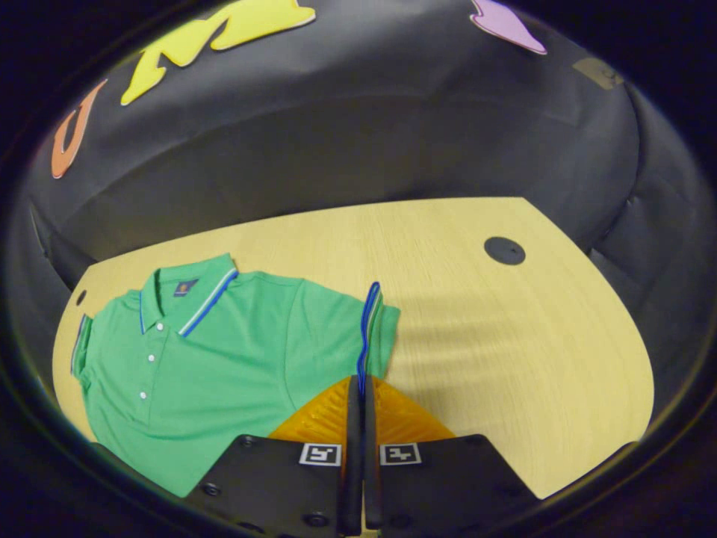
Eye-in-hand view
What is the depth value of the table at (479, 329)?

18.0 cm.

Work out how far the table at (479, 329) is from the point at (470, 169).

28.6 cm.

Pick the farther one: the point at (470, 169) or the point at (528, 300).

The point at (470, 169).

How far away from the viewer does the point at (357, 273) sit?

24.9 cm.

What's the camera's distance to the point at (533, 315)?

17.9 cm.

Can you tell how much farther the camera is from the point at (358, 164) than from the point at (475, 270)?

7.5 cm.

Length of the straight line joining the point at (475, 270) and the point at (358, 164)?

22.3 cm.

